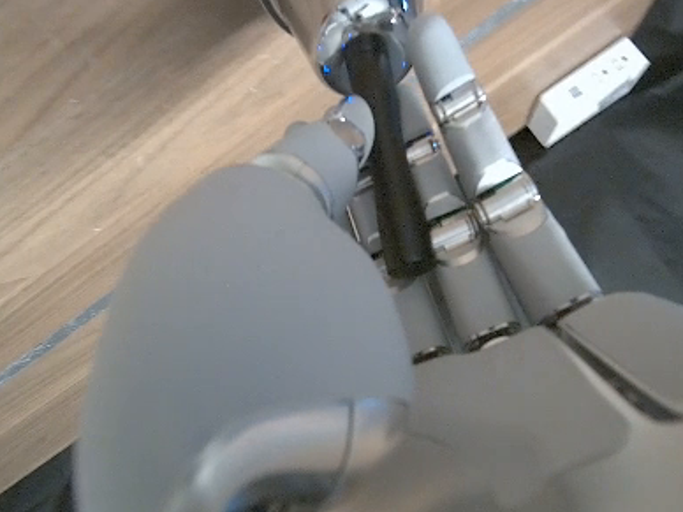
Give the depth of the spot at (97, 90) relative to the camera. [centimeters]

21.0 cm

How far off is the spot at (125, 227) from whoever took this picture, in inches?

12.0 in

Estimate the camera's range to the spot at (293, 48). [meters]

0.249 m

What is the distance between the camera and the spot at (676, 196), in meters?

0.486 m

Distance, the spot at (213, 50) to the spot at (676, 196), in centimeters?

57.9 cm

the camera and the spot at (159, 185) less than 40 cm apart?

yes

